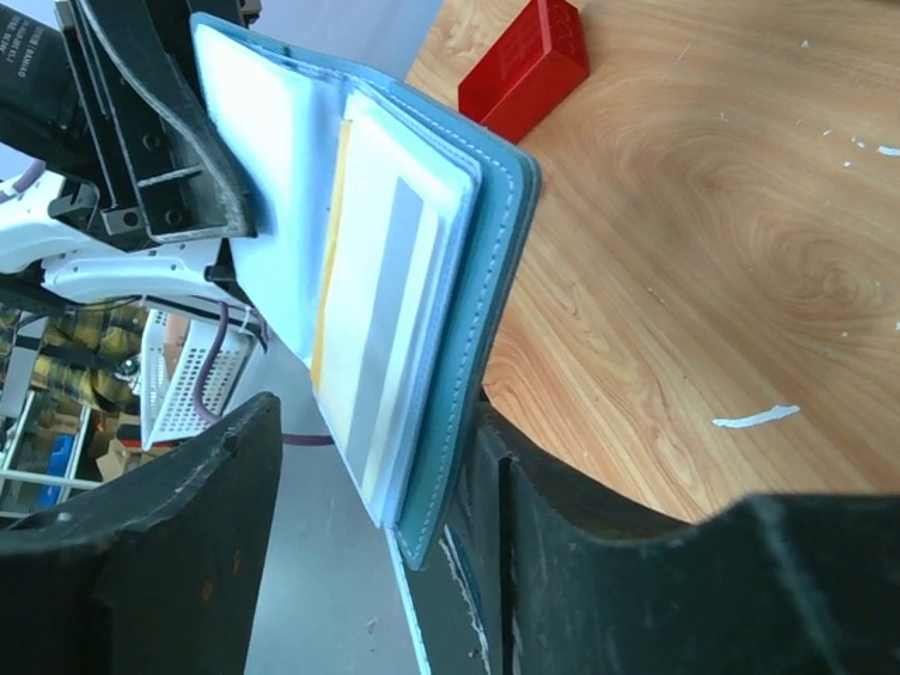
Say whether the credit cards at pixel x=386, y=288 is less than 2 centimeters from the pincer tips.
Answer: no
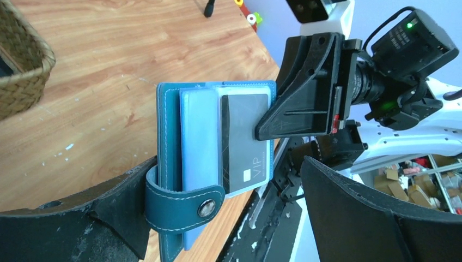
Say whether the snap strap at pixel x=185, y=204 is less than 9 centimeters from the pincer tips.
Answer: yes
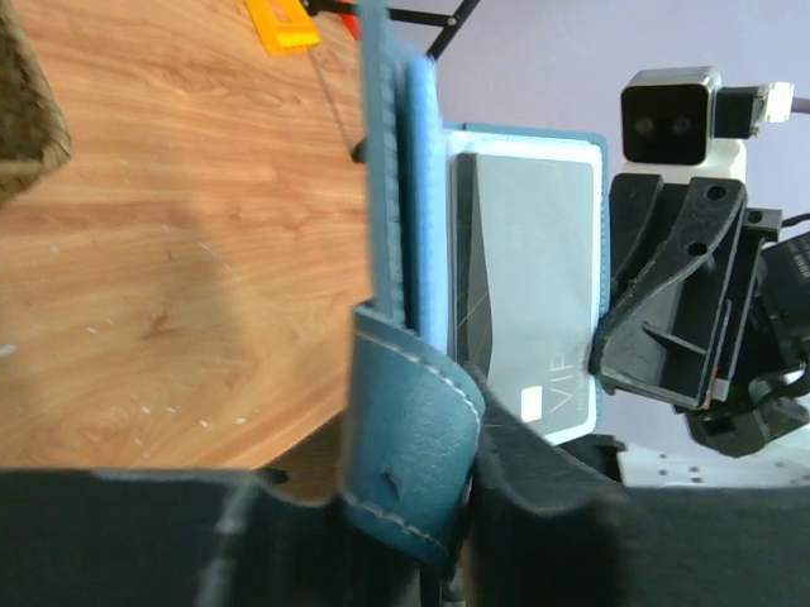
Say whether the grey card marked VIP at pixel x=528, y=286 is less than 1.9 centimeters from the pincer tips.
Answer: no
